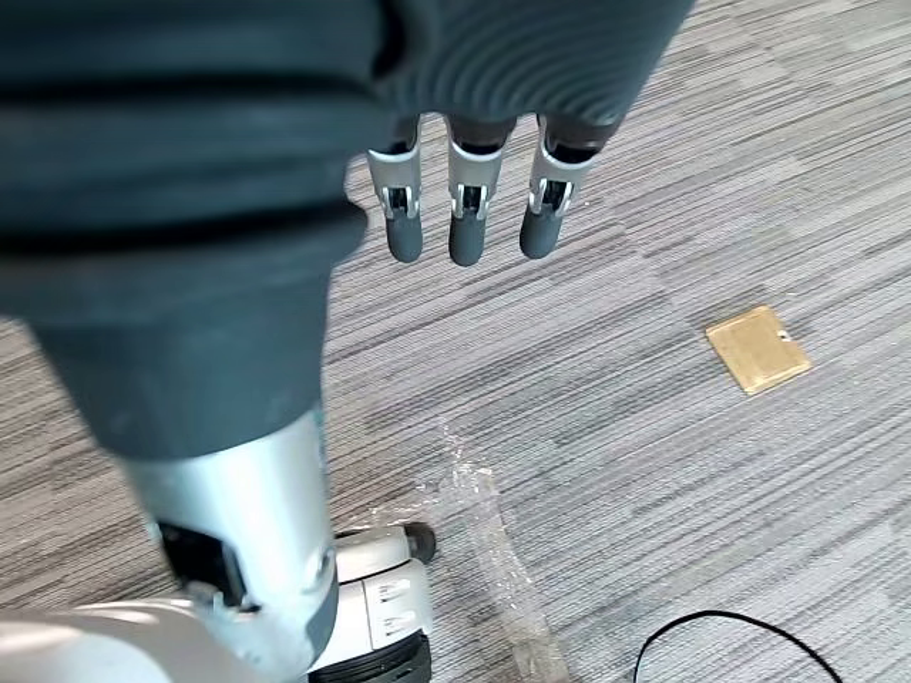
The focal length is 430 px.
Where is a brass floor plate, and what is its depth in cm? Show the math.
Position in the image: (759, 349)
Endpoints: (736, 317), (780, 382)
Apparent size = √((780 − 736)² + (382 − 317)²) = 78 px
True size ≈ 12.5 cm
Distance from the camera = focal length × true size ÷ apparent size = 430 × 12.5 ÷ 78 = 68.9 cm
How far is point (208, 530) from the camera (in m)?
0.104
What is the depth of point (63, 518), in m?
0.648
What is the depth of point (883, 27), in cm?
96.8
